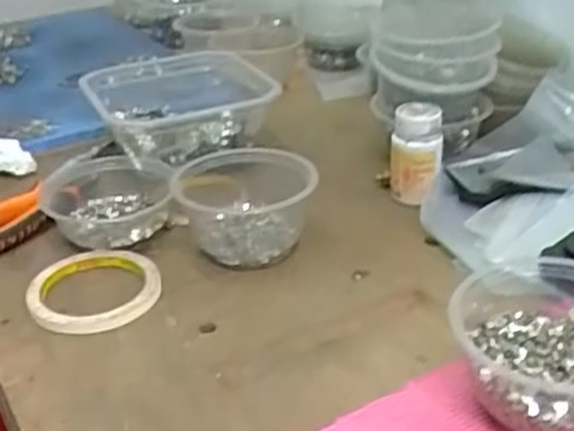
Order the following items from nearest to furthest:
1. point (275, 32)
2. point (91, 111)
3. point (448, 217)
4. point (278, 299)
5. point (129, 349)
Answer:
point (129, 349) → point (278, 299) → point (448, 217) → point (91, 111) → point (275, 32)

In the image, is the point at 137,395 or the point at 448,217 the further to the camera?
the point at 448,217

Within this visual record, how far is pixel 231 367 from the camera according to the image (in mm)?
493

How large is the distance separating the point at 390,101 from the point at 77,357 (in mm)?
356

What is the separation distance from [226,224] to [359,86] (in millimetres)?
373

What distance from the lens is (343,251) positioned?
610 mm

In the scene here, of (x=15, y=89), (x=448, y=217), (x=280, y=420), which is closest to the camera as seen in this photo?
(x=280, y=420)

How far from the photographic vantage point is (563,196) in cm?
63.6

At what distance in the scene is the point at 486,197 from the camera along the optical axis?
65.2 centimetres

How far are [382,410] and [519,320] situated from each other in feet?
0.33

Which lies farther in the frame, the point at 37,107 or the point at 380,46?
the point at 37,107

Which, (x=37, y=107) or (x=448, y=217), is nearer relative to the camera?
(x=448, y=217)

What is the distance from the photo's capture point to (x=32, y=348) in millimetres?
512

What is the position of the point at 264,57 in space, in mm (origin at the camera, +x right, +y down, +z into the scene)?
(-26, -186, 889)

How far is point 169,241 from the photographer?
2.056 feet

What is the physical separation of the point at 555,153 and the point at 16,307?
1.536 ft

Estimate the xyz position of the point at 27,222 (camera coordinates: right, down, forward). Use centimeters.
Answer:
(-21.5, 0.5, 62.4)

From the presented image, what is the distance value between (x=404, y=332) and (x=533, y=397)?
0.440 feet

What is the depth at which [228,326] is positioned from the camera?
0.53m

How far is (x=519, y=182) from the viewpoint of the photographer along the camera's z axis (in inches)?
25.55

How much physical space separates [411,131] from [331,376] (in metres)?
0.25

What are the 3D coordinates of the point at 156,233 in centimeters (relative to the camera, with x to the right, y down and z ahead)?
(-10.8, 1.5, 62.5)

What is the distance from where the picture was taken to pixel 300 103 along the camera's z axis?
937mm
